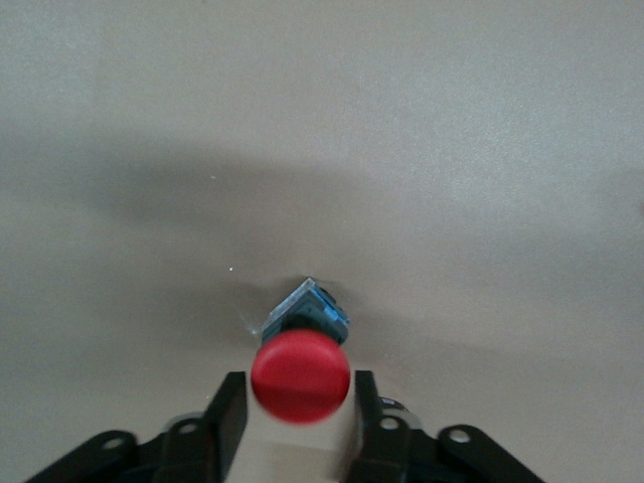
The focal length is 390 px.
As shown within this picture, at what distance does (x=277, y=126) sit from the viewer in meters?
0.203

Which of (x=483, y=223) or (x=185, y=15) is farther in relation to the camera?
(x=483, y=223)

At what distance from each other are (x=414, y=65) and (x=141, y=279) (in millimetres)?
188

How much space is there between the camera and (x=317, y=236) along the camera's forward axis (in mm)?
217

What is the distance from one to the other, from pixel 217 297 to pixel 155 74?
122mm

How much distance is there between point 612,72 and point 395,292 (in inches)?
6.26

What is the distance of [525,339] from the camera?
0.760 feet

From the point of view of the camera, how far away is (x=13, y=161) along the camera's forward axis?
206 millimetres

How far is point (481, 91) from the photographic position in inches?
7.87

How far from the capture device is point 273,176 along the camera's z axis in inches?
8.24

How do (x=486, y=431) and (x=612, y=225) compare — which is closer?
(x=612, y=225)

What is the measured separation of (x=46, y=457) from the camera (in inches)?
9.73

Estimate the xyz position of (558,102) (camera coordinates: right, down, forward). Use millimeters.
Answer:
(122, -75, 201)

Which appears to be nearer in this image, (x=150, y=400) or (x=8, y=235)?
(x=8, y=235)

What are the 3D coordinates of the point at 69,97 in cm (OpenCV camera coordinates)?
(-13.2, -7.7, 19.9)

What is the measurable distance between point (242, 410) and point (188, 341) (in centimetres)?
9.2

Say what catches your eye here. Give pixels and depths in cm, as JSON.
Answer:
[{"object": "round red-capped push-button", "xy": [301, 374], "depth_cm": 14.5}]

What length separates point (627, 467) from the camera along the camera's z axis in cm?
25.2
